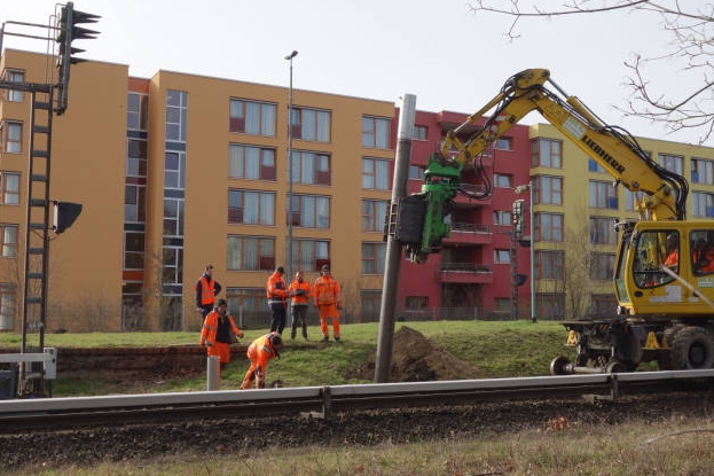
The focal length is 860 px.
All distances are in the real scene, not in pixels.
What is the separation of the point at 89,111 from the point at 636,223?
37.9 meters

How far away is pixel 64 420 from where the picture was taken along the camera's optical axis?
9240mm

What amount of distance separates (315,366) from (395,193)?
14.9 ft

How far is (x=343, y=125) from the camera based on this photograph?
2120 inches

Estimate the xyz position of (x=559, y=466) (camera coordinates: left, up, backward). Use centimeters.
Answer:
(-163, -183, -686)

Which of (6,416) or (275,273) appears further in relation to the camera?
(275,273)

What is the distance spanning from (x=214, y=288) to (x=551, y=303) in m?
40.0

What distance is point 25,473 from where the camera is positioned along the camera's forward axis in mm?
7645

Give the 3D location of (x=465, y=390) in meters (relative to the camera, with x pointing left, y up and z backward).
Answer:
(-1.46, -2.04, -11.48)

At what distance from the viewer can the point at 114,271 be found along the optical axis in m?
48.3

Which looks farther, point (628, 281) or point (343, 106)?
point (343, 106)

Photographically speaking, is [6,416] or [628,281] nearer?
[6,416]

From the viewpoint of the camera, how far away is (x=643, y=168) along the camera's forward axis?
53.9 ft

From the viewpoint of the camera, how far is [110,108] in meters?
47.9

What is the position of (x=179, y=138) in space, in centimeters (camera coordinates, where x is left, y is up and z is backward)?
(1013, 570, -4959)

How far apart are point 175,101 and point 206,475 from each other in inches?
1746

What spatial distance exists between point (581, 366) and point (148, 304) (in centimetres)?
3422

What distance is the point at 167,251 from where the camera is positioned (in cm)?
4790

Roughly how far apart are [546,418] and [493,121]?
6.49 m

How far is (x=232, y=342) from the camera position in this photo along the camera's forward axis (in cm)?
1780

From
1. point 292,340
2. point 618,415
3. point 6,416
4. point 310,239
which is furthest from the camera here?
point 310,239

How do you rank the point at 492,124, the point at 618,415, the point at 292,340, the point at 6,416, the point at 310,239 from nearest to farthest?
1. the point at 6,416
2. the point at 618,415
3. the point at 492,124
4. the point at 292,340
5. the point at 310,239

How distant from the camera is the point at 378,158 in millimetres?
54882
